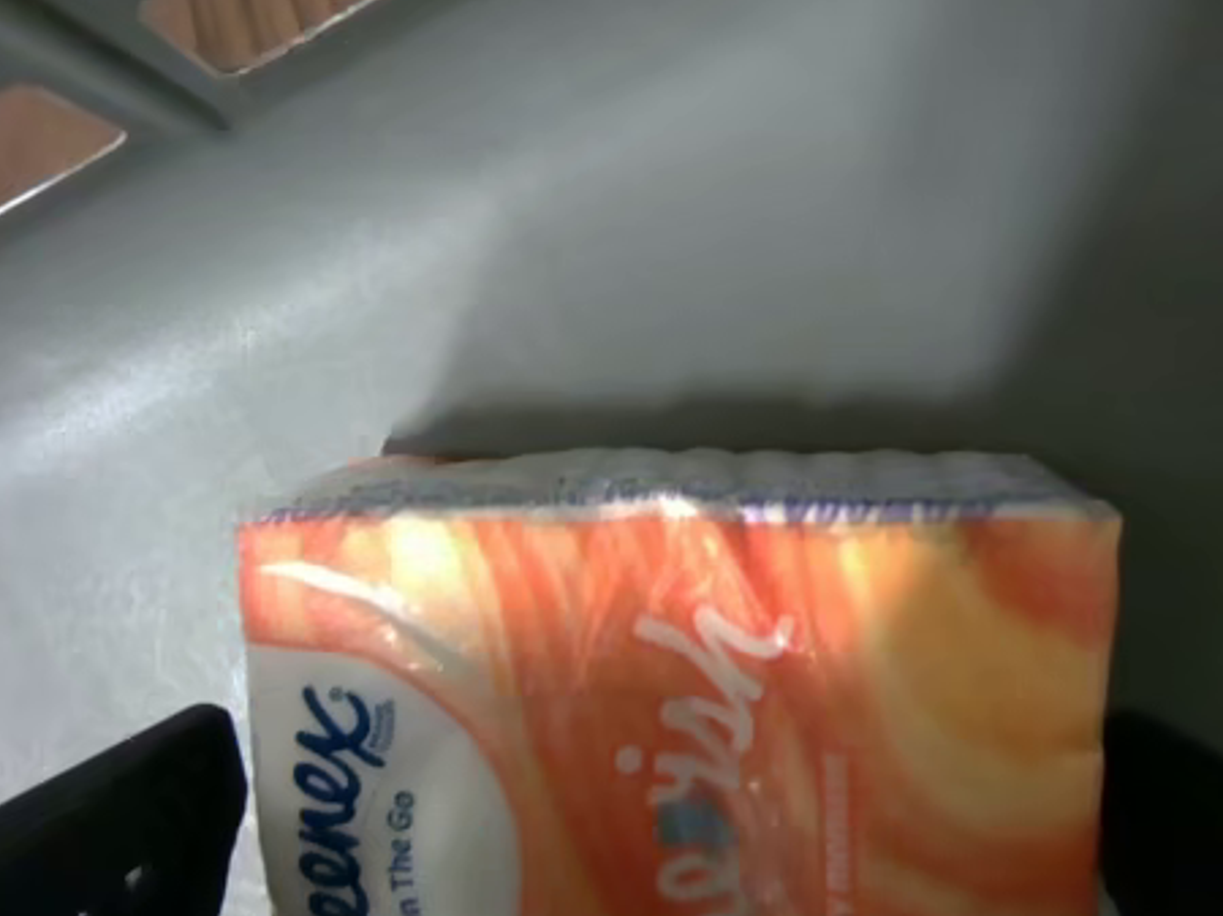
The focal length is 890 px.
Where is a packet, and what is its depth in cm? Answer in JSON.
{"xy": [680, 691], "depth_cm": 6.9}
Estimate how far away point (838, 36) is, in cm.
9.1
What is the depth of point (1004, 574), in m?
0.068
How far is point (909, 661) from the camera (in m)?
0.069
